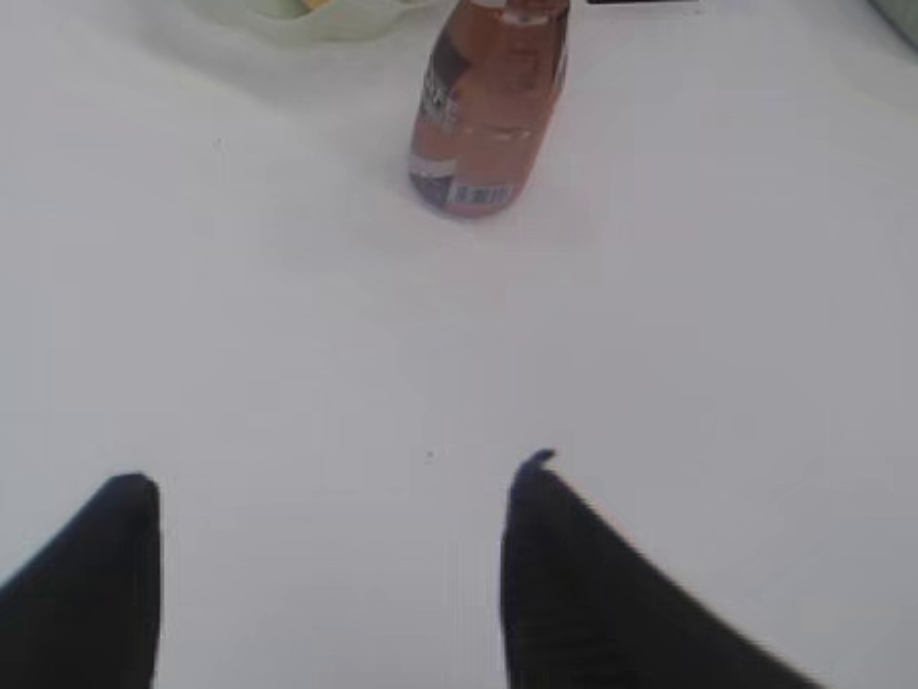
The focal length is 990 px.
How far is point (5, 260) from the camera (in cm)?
42.5
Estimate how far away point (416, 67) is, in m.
0.53
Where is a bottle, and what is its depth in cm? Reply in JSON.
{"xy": [491, 86], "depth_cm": 40.2}
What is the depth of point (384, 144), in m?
0.49
